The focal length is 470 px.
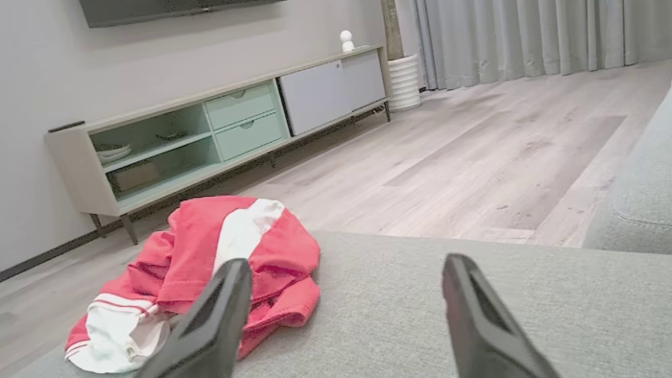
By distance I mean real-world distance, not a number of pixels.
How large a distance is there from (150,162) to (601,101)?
2.22m

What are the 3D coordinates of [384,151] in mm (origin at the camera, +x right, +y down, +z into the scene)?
(252, -193, 2479)

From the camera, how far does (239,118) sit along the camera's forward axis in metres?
2.30

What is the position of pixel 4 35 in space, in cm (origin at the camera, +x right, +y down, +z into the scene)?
(-129.7, -59.8, 189.3)

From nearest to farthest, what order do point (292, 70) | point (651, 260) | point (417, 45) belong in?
point (651, 260)
point (292, 70)
point (417, 45)

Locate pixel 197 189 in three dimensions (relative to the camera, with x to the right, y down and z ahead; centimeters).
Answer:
(-73.8, 0.6, 254.0)

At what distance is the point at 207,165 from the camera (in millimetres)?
2273

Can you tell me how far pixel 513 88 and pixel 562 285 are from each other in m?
3.19

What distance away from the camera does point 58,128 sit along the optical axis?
203.9 cm

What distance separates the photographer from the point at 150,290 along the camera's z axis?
0.43 meters

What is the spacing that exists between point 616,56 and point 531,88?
620mm

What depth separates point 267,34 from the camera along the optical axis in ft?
9.42

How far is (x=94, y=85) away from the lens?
214.9 centimetres

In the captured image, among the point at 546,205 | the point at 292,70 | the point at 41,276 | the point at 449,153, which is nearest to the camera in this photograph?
the point at 546,205

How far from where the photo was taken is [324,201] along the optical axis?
1.92 m

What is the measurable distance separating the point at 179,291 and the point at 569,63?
3.58 metres

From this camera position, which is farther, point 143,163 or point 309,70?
point 309,70

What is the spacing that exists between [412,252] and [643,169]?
0.36 m

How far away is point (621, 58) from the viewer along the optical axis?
3.15 meters

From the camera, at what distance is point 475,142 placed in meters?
2.22

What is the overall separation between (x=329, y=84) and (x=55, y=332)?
187.9cm

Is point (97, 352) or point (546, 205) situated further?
point (546, 205)

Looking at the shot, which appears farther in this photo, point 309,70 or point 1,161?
point 309,70
